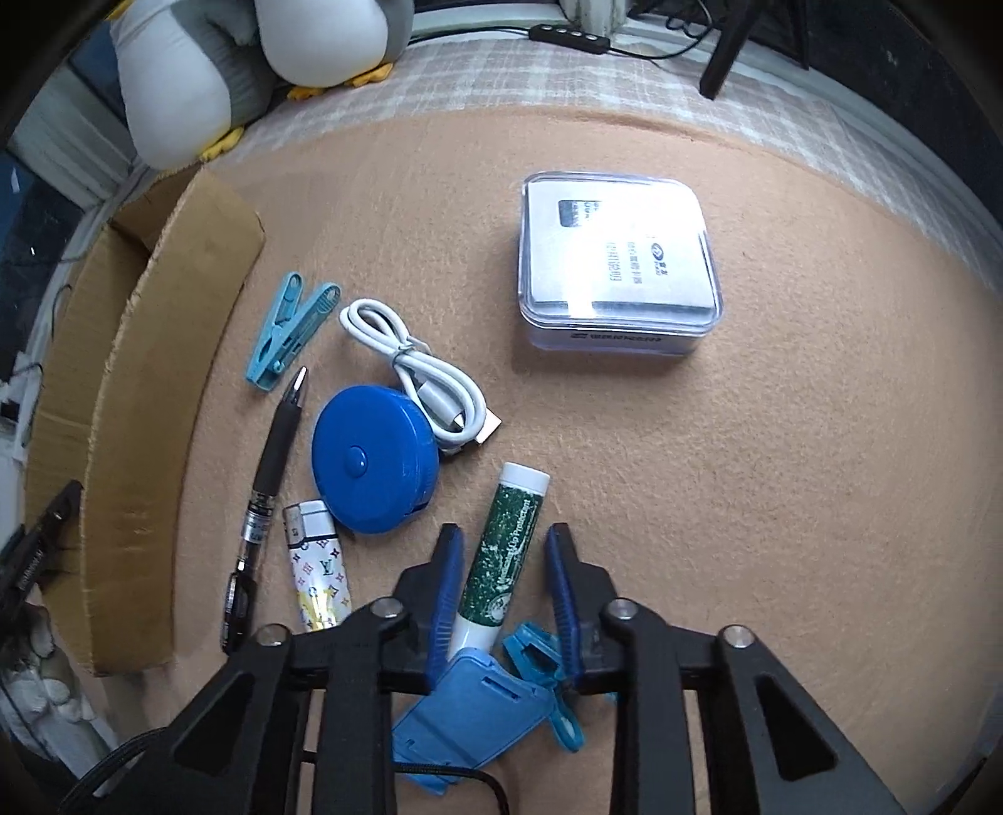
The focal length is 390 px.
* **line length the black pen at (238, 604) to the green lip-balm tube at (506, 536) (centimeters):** 12
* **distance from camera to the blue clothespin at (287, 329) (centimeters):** 14
